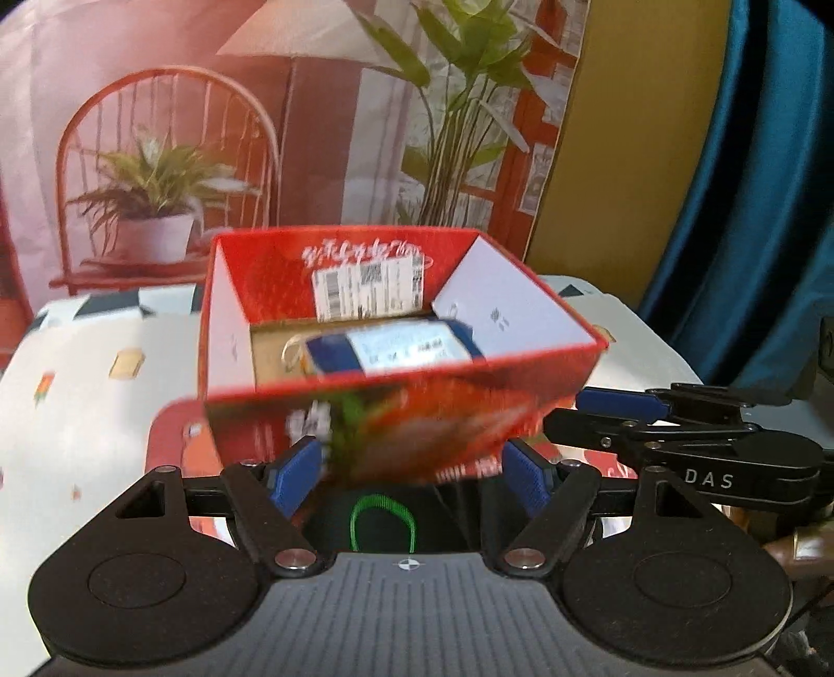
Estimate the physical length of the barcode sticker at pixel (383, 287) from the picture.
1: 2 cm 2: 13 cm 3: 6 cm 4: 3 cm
2
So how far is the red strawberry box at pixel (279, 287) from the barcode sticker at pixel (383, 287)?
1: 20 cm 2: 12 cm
2
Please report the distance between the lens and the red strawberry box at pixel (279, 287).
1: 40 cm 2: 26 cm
1
